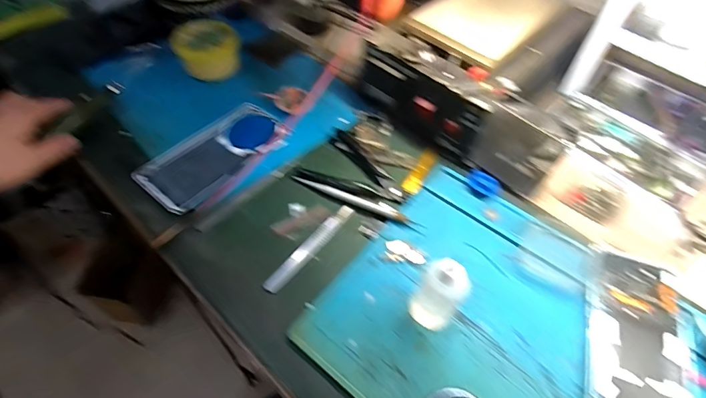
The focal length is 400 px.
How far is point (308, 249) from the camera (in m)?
0.382
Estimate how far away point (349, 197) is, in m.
0.418
